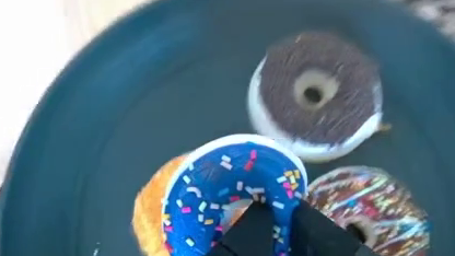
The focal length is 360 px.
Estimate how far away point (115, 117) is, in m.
0.15
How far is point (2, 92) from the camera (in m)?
0.18
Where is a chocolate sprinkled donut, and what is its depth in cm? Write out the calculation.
Location: (315, 89)
Endpoints: (261, 62), (376, 130)
Span in the image = sqrt((376 - 261)^2 + (130 - 62)^2) = 134 px
Real span ≈ 5.0 cm
Depth = focal length * real span / span in the image = 360 * 5.0 / 134 = 13.4 cm
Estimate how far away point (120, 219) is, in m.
0.15
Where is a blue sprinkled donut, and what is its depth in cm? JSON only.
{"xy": [242, 167], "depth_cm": 10.1}
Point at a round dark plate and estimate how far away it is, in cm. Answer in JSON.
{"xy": [144, 96], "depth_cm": 14.9}
